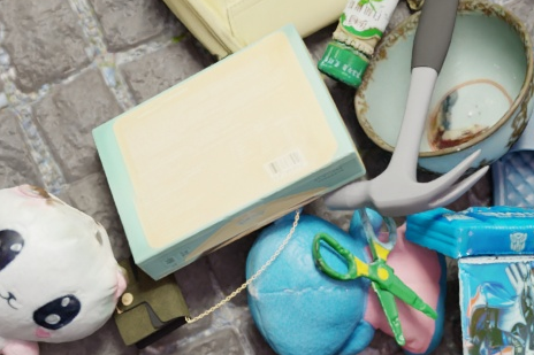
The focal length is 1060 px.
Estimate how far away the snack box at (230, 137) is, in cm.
85.6
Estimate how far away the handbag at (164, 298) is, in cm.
86.3
